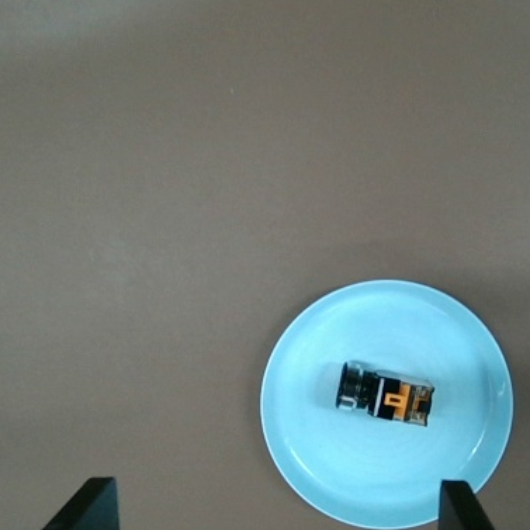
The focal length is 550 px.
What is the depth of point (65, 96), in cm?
41.9
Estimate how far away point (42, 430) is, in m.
0.427
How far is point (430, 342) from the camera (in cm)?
41.2
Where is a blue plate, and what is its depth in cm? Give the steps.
Position in the image: (369, 471)
Edges: (283, 473), (489, 333)
Apparent size = sqrt((489 - 283)^2 + (473 - 333)^2) = 249 px
Actual size: about 18.5 cm
Distance from the camera = focal length * actual size / apparent size = 550 * 18.5 / 249 = 40.9 cm
